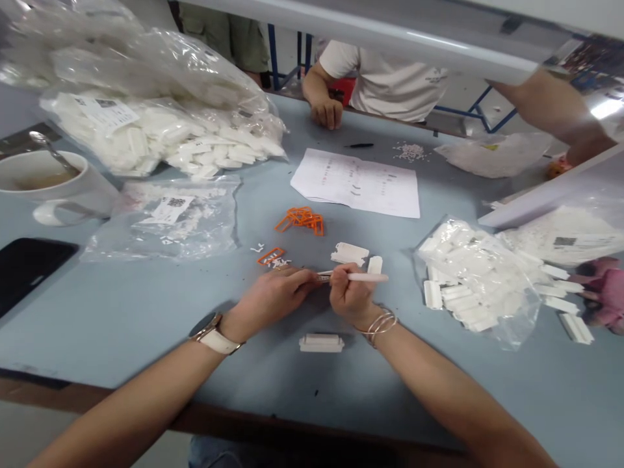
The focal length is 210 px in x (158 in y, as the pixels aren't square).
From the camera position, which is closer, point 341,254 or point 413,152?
point 341,254

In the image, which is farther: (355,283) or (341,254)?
(341,254)

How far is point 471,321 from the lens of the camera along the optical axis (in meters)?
0.304

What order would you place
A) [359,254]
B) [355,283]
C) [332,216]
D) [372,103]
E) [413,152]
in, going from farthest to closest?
1. [372,103]
2. [413,152]
3. [332,216]
4. [359,254]
5. [355,283]

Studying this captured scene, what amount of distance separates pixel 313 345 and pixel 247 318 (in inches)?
3.98

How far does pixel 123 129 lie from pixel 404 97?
0.768 m

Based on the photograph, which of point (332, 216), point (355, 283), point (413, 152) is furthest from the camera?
point (413, 152)

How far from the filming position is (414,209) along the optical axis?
43.8 cm

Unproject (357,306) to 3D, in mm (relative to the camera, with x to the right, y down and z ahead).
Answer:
(58, 122, 258)

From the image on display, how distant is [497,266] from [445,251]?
97 mm

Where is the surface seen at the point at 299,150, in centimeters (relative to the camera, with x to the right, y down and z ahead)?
(-3.2, -28.7, 53.6)

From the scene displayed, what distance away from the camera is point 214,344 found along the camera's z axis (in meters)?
0.239

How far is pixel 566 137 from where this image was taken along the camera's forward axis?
0.373 metres

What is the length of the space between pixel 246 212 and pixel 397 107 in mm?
737

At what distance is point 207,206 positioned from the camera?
0.413 metres

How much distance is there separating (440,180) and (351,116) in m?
0.408

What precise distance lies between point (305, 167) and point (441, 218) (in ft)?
1.122

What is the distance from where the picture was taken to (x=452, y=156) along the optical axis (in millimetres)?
547

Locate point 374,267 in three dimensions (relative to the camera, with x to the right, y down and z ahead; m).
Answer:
(0.107, 0.076, 0.344)

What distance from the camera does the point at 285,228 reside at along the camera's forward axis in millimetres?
397

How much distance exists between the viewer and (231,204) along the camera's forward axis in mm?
414

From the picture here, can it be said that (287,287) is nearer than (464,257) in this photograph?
Yes

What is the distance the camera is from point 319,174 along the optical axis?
0.461 metres
